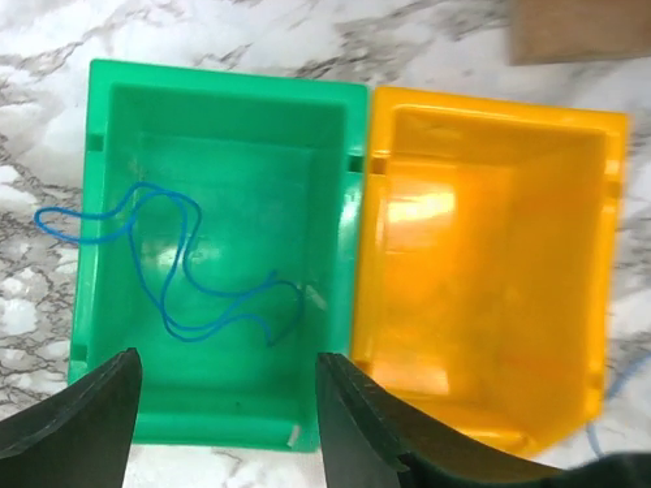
Operator: After mirroring the image top-to-bottom, is the yellow bin @ column 494, row 197 on the right or left side?
Robot: Right.
Operator: Which vertical edge of the picture, right or left, is furthest from the yellow bin @ column 494, row 197?
Robot: Left.
